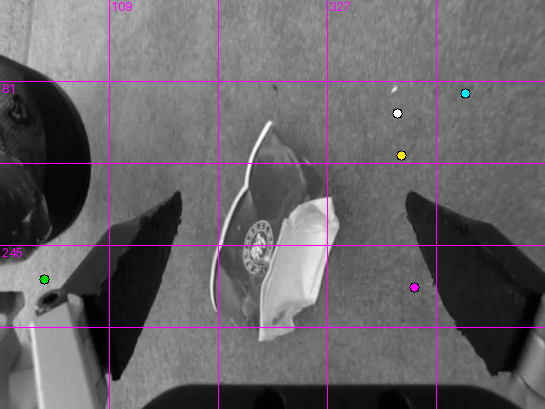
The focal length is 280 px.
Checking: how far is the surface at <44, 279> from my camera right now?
44.9 cm
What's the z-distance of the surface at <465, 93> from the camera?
21.3 cm
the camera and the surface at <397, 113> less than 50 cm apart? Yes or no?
yes
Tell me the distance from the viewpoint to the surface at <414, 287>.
21.8 cm
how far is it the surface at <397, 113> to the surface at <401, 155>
2.7 cm
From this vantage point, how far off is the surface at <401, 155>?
23.0 cm
